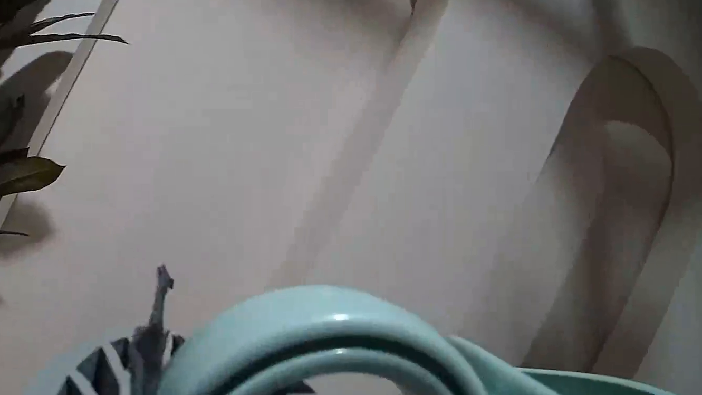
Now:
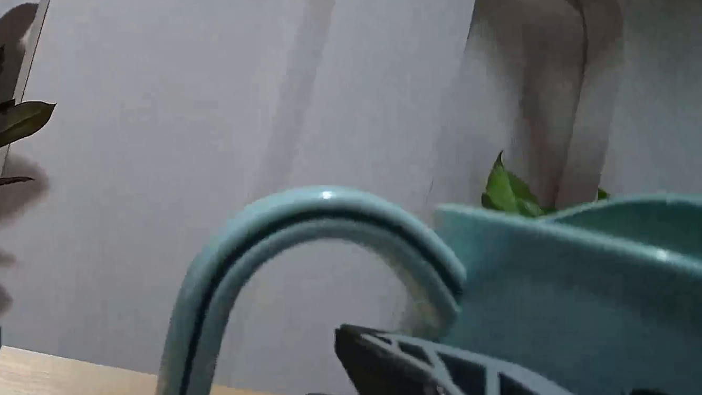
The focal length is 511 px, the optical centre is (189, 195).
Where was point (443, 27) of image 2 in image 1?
[515, 153]
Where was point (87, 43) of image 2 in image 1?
[125, 96]
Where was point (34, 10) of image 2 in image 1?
[67, 60]
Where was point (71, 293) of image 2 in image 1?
[54, 350]
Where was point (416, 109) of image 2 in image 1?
[466, 239]
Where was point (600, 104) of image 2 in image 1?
[670, 262]
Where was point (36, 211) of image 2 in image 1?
[33, 261]
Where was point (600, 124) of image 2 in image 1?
[665, 284]
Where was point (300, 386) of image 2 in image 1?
out of view
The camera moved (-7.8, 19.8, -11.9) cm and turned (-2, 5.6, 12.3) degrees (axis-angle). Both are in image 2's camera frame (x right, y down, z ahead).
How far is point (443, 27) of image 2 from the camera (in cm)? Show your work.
In image 1: (515, 153)
Lens distortion: too large to triangulate
Depth by eye ≈ 162.9 cm
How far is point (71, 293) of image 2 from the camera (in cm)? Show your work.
In image 1: (54, 350)
Lens distortion: small
With the camera's turn undone = (54, 350) rotated by (2, -5.6, -12.3) degrees = (37, 366)
Shift in y = 366 − 293 = 73 px
Pixels from centre = 366 − 195 = 171 px
Depth = (focal length × move down − pixels from centre × move ahead) ÷ shift = (511 × 19.8 − 171 × (-11.9)) ÷ 73 = (10117.8 − (-2034.9)) ÷ 73 = 12152.7 ÷ 73 = 166.5 cm
